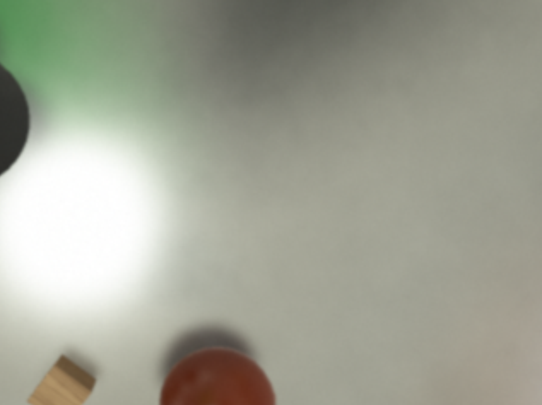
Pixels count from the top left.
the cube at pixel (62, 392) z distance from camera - 34.1 centimetres
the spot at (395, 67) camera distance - 40.1 centimetres
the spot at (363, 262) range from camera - 39.8 centimetres
